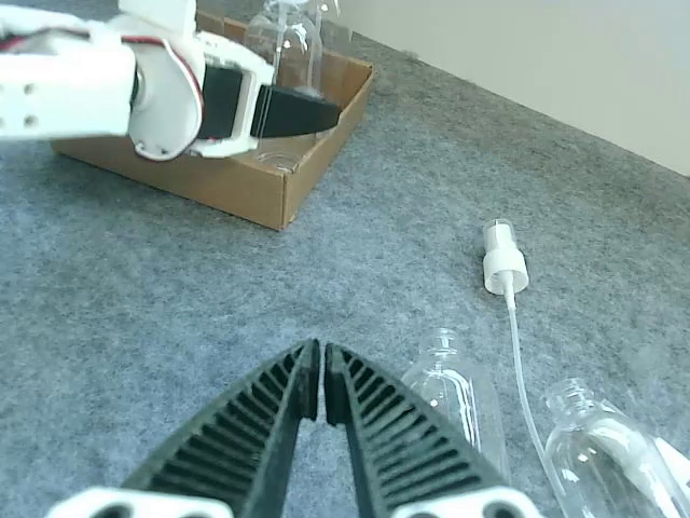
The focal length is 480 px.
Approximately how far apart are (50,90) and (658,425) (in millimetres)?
281

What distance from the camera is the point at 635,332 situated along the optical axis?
265mm

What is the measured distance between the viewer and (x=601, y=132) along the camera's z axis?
1.338 ft

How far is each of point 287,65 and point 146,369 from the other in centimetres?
16.8

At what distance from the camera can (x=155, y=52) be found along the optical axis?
0.19 metres

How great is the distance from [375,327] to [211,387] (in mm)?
82

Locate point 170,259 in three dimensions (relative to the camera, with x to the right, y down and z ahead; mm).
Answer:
(-96, 0, 251)

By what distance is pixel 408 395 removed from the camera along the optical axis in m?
0.10

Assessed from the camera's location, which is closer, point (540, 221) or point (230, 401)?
point (230, 401)

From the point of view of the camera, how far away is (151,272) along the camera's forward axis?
243mm

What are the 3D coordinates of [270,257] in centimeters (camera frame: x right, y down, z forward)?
(-4.7, -0.1, 26.2)

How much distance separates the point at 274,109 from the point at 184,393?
134 mm

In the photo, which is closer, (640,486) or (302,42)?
(640,486)

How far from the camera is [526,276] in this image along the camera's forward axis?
25.9cm

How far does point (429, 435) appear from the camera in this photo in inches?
3.61

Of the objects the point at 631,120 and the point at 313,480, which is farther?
the point at 631,120

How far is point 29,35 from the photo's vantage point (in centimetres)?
16.6

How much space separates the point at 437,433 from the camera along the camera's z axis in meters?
0.09

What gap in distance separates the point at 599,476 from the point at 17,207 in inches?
12.24

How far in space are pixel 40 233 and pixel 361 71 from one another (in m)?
0.23

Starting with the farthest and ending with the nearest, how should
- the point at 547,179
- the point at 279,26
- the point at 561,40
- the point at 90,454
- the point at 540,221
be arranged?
the point at 561,40 → the point at 547,179 → the point at 540,221 → the point at 279,26 → the point at 90,454

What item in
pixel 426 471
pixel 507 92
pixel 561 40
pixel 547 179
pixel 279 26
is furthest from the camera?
pixel 507 92

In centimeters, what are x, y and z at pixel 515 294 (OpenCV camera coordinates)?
(8.8, 1.9, 27.2)
